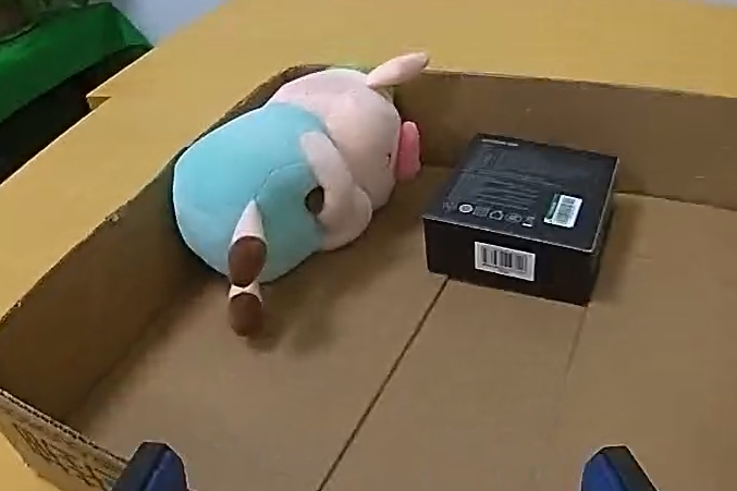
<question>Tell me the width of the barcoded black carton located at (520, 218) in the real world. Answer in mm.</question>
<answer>Roughly 101mm.</answer>
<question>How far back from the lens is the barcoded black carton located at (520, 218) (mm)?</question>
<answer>Roughly 377mm.</answer>
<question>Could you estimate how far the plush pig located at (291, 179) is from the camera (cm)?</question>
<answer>Roughly 37.6cm.</answer>
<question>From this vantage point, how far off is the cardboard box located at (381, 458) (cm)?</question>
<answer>Roughly 32.4cm.</answer>
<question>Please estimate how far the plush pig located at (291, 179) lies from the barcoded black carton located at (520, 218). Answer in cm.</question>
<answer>Roughly 13.3cm.</answer>
